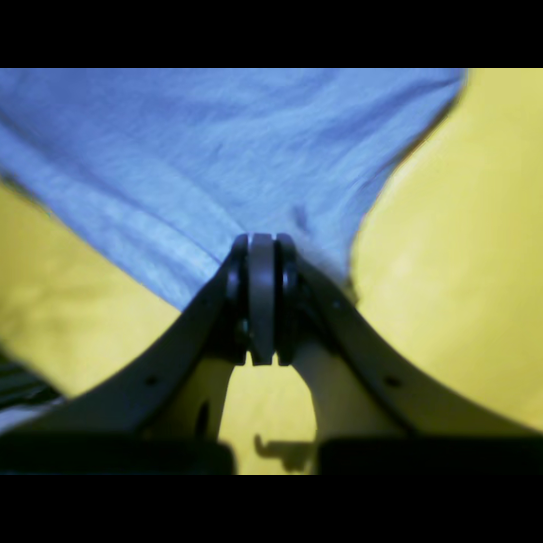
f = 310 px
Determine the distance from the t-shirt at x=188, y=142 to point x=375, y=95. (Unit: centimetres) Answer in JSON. {"result_cm": 18.0}
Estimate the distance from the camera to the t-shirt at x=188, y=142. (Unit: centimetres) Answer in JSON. {"result_cm": 30.2}
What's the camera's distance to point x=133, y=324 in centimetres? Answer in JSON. {"result_cm": 29.3}
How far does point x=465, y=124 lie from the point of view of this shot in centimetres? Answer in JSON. {"result_cm": 26.6}
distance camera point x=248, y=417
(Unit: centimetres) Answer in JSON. {"result_cm": 27.1}
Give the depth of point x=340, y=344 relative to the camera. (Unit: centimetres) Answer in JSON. {"result_cm": 6.9}
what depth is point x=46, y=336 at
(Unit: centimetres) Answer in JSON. {"result_cm": 30.4}
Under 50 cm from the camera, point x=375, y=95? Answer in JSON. {"result": true}
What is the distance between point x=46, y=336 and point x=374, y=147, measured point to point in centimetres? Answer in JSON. {"result_cm": 36.1}
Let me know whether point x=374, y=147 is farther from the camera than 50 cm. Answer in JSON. {"result": false}
